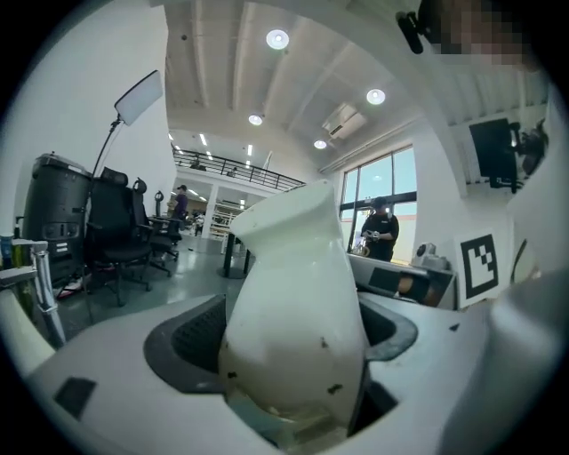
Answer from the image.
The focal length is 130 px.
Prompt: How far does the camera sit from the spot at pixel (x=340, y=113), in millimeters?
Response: 3461 millimeters

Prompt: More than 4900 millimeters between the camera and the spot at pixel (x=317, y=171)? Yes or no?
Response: yes

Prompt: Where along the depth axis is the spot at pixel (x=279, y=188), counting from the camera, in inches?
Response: 245.5 inches

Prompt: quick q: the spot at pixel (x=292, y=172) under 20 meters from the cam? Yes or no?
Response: yes

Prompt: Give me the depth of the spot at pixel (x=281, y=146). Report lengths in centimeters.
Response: 606.9 centimeters

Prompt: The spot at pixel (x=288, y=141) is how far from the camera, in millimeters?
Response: 6065 millimeters

